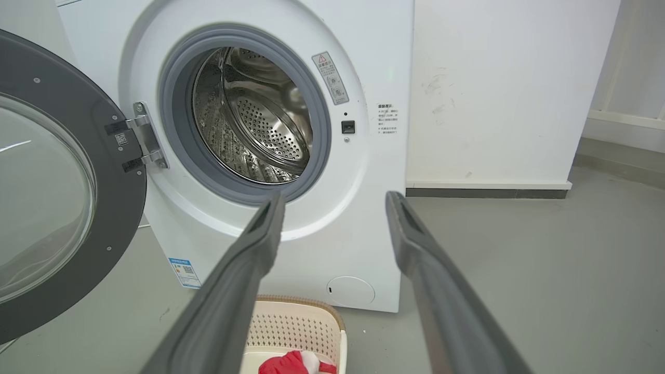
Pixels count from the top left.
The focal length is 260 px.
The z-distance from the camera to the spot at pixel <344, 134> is 45.0cm.
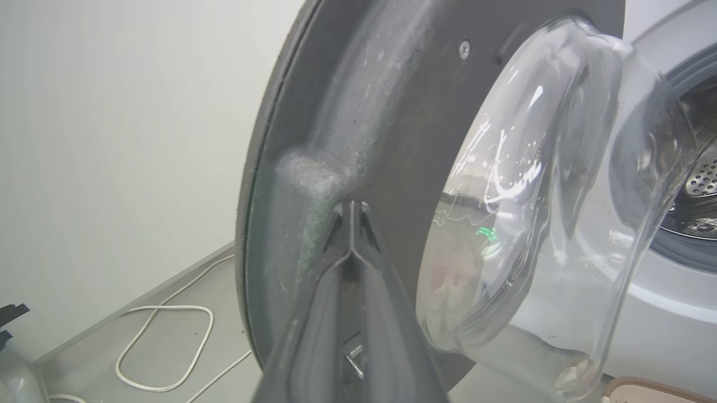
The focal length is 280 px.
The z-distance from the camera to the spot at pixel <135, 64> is 54.2cm.
